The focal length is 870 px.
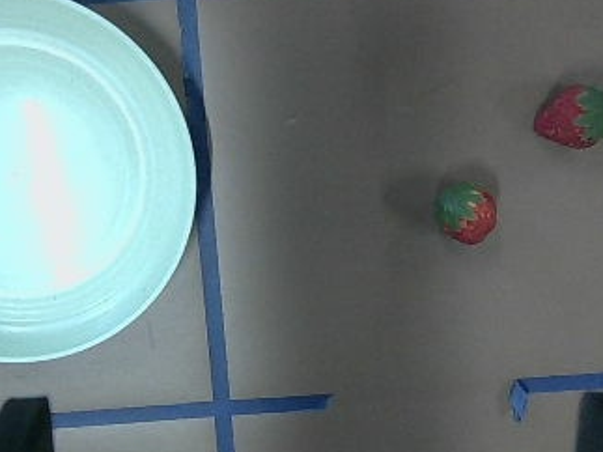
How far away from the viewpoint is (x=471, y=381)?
1.664 feet

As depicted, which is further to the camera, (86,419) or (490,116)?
(86,419)

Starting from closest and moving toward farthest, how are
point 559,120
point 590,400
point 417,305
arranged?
point 590,400, point 559,120, point 417,305

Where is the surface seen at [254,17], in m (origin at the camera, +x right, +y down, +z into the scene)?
(-0.024, -0.108, 0.450)

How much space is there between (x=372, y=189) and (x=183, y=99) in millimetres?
112

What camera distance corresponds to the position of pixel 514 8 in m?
0.46

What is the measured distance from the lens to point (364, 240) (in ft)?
1.58

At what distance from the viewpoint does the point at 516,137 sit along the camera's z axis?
1.550ft

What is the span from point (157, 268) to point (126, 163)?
0.06 m

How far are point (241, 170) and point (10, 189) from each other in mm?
125

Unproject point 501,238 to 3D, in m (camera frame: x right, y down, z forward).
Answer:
(0.109, 0.007, 0.486)

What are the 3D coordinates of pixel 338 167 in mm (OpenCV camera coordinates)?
(20, -32, 472)

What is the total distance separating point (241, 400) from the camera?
1.653 ft

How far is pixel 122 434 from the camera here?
0.51 m

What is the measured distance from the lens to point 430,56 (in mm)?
460

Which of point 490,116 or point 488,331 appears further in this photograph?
point 488,331

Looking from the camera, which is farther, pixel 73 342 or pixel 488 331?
pixel 488 331

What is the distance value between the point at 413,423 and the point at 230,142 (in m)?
0.20

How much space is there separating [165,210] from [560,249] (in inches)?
8.58

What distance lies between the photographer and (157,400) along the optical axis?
19.75 inches

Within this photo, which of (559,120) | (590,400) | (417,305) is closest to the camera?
(590,400)

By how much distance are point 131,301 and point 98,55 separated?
0.432 feet

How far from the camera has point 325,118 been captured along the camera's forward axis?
0.47 meters
